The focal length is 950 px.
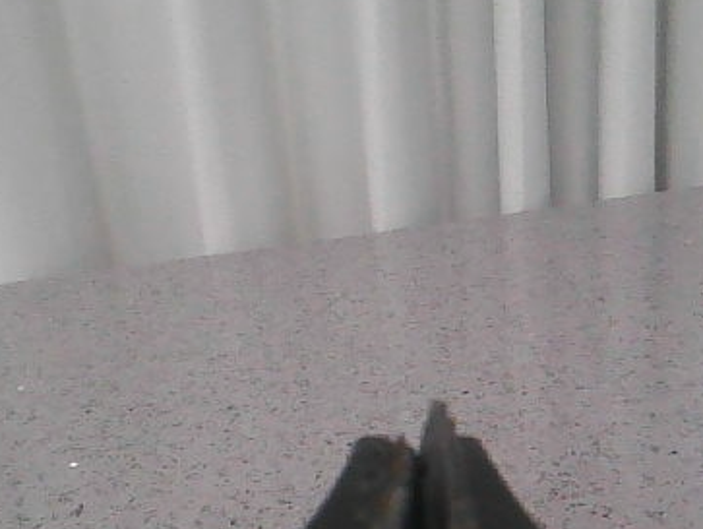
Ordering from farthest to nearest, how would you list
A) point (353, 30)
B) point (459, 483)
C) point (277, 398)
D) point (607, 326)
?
1. point (353, 30)
2. point (607, 326)
3. point (277, 398)
4. point (459, 483)

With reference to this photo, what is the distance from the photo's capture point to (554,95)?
0.76 metres

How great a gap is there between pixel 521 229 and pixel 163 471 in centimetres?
37.1

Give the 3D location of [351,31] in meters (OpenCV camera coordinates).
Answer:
(0.000, -0.173, 0.715)

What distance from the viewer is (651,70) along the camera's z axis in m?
0.76

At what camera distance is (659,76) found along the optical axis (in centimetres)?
77.5

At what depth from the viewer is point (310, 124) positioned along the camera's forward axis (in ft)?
2.44

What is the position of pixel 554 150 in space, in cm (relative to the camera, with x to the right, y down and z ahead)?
(16.8, -9.5, 77.7)

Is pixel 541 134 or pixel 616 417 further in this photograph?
pixel 541 134

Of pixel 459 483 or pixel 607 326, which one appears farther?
pixel 607 326

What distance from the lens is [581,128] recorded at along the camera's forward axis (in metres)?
0.78

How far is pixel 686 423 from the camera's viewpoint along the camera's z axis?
444mm

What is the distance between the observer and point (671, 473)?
0.41m

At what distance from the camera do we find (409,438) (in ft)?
1.50

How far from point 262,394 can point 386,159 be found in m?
0.28

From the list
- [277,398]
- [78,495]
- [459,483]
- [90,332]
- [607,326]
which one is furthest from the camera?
[90,332]

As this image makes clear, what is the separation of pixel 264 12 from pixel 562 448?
42.0 cm

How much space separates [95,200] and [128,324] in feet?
0.48

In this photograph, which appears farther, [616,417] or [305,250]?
[305,250]

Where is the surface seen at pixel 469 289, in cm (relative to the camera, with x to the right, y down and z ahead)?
(7.9, 1.7, 63.1)

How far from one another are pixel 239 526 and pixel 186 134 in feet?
1.23

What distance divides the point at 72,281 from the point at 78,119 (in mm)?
120

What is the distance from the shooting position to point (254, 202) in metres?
0.75
